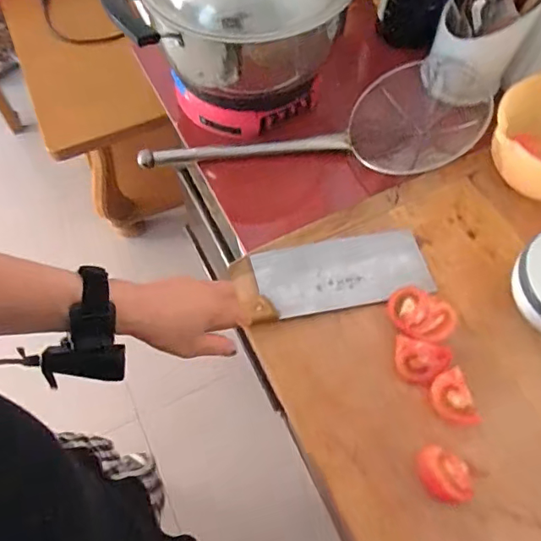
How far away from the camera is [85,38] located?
1.162 metres

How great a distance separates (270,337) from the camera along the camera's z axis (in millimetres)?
599

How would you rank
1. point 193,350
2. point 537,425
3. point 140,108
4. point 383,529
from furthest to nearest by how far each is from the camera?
point 140,108, point 537,425, point 383,529, point 193,350

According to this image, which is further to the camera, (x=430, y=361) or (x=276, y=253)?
(x=276, y=253)

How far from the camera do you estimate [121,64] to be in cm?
113.9

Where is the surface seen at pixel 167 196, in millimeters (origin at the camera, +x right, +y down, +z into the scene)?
(-298, -214, 1442)

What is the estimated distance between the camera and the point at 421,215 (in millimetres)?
707

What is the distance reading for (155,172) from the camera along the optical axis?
1.373 meters

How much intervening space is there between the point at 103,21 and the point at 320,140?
68.0cm

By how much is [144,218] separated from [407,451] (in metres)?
1.130

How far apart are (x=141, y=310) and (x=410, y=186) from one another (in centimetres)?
45.1

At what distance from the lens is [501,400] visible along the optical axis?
0.588 meters

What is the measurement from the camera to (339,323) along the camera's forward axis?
62.1 centimetres

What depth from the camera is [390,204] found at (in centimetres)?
71.6

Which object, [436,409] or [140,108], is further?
[140,108]

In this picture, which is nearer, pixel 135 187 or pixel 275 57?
pixel 275 57

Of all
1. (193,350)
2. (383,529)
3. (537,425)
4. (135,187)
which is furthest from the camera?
(135,187)

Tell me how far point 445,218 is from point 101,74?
0.885 metres

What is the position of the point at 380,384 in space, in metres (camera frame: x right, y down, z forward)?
(0.124, 0.129, 0.592)

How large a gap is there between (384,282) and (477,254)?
139 mm

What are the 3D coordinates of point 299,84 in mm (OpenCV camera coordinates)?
(42, -272, 736)

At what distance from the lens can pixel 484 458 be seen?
56.8 centimetres

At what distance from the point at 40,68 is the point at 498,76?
1012mm
